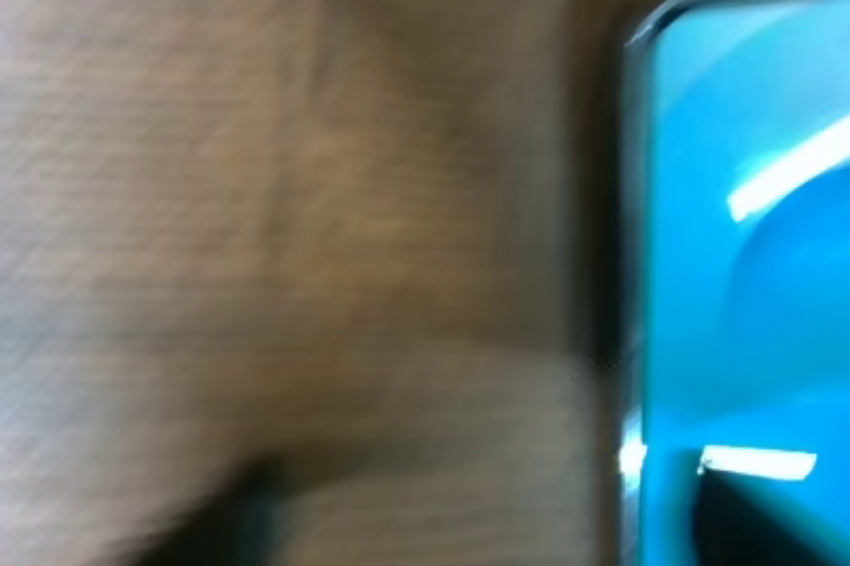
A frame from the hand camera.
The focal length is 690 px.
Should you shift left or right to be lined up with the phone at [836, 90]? right
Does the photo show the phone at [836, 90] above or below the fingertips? above
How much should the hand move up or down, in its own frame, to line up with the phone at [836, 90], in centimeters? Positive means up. 4.9
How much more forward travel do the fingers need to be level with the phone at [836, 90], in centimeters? 2.5
